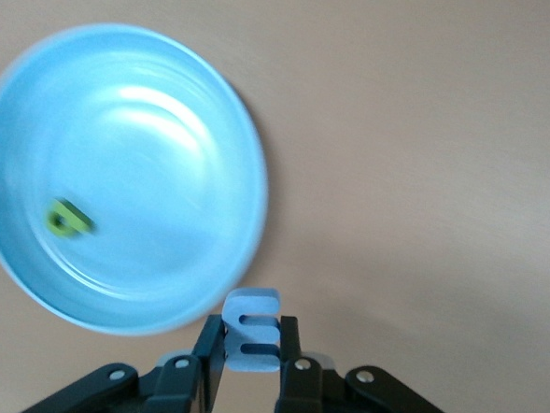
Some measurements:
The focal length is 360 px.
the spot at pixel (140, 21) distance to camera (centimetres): 24.8
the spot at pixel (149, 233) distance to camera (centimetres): 25.4
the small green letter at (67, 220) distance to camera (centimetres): 25.4
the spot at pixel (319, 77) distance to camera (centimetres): 23.9
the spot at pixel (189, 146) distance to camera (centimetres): 24.6
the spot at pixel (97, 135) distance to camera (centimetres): 25.2
